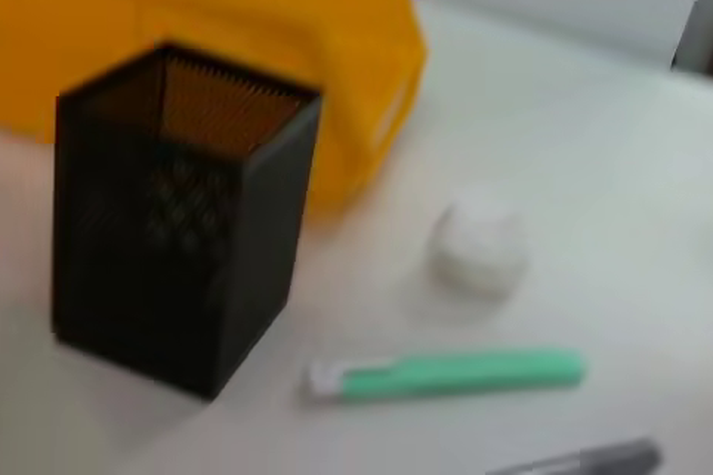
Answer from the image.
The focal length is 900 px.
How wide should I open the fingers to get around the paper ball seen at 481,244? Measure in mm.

48 millimetres.

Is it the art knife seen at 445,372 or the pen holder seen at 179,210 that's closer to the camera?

The pen holder.

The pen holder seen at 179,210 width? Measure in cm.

9.6 centimetres.

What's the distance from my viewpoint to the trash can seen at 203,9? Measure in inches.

16.4 inches.

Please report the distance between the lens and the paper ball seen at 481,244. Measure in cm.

43.8 centimetres.

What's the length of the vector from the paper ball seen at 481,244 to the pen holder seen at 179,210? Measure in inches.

6.7 inches.

